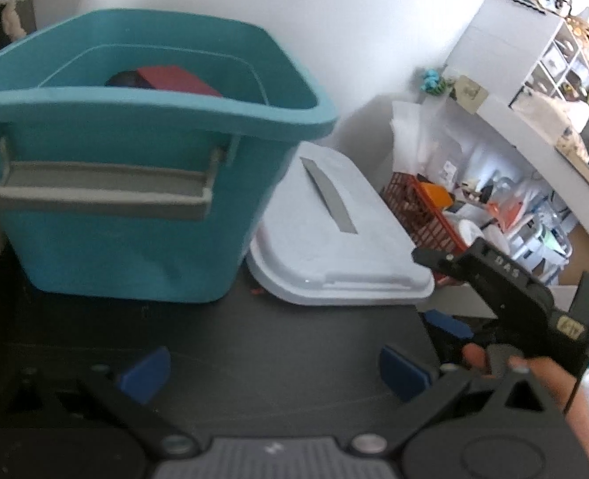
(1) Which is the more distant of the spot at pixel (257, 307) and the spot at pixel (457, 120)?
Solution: spot at pixel (457, 120)
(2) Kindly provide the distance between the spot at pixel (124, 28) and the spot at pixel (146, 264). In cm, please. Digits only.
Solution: 27.3
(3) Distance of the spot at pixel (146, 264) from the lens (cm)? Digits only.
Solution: 17.9
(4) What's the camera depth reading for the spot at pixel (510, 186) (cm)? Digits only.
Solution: 56.4
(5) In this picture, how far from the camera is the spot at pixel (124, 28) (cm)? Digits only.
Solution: 26.3
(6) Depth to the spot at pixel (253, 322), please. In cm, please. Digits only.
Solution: 23.1
